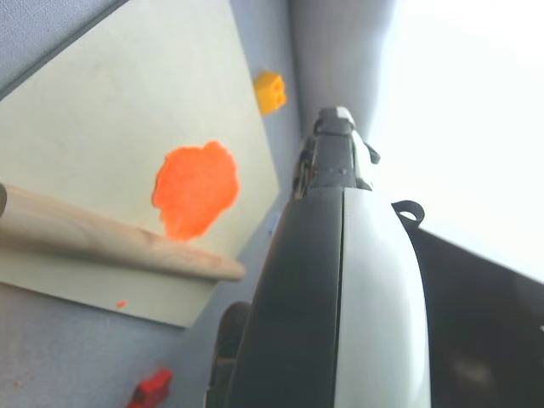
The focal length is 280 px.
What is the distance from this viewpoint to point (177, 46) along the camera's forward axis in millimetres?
173

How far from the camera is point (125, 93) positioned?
15.7cm

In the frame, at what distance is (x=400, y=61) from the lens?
0.896 ft

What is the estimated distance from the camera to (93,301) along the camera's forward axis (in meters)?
0.196

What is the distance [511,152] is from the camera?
12.02 inches

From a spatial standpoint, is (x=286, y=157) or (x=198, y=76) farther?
(x=286, y=157)

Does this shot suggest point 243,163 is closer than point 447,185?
Yes

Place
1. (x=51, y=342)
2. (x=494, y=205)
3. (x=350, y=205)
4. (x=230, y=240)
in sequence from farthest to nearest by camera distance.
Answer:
(x=494, y=205)
(x=230, y=240)
(x=51, y=342)
(x=350, y=205)

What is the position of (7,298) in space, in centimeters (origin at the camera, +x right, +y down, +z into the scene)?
(-16.3, 4.8, 14.8)

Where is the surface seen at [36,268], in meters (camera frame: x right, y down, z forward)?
(-0.146, 0.031, 0.151)

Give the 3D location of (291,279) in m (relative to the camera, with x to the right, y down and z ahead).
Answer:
(0.000, 0.014, 0.062)

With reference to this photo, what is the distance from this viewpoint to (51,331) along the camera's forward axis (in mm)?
183

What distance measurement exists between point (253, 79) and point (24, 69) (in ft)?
0.575

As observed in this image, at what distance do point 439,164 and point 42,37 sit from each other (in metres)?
0.399

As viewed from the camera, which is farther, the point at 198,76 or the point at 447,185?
the point at 447,185

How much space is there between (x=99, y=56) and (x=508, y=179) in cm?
41.9

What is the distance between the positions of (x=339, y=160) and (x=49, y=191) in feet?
0.502

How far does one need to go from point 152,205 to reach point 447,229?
0.462 meters

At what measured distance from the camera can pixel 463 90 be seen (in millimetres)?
272

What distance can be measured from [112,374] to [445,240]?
0.528 meters

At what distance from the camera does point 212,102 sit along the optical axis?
0.220m

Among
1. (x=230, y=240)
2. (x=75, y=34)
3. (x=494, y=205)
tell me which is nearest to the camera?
(x=75, y=34)

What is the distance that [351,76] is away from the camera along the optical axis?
301mm
